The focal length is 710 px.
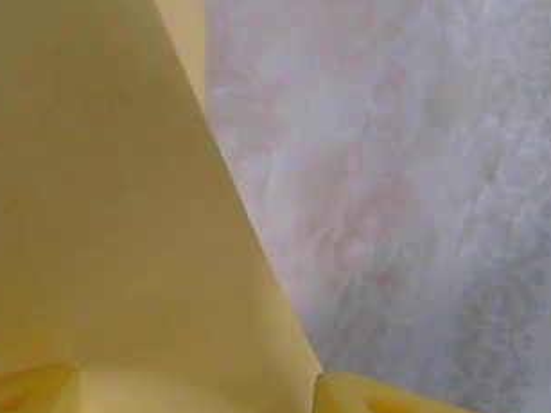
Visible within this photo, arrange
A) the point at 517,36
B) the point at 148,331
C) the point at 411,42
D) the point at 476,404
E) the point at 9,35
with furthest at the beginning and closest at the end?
1. the point at 476,404
2. the point at 517,36
3. the point at 411,42
4. the point at 148,331
5. the point at 9,35

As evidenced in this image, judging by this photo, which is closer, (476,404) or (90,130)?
(90,130)

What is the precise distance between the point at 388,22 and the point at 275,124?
0.058 meters

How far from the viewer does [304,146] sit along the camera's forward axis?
0.526 ft

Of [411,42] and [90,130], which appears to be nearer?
[90,130]

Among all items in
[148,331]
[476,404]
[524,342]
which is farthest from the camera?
[524,342]

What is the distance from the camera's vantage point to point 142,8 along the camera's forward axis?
91 mm

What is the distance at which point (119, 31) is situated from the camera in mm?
91

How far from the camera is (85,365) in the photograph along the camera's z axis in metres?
0.105

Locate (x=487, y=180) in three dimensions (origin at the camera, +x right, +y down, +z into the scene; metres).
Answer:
(0.084, -0.011, 0.295)

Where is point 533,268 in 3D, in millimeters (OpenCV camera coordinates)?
(140, 33, 408)

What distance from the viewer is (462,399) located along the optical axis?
1.065 feet

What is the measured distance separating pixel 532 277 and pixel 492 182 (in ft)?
0.410

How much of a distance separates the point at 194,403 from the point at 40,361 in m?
0.025

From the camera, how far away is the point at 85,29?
3.51 inches

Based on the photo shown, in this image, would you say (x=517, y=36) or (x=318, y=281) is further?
(x=517, y=36)

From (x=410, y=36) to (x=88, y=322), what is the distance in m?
0.133

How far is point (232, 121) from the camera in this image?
0.134m

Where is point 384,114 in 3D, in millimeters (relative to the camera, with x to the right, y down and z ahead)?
(29, -25, 195)

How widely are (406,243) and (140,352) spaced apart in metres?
0.137

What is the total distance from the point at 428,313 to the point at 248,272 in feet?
0.544

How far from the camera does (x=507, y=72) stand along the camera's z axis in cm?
29.3

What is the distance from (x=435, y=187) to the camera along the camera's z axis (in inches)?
9.51
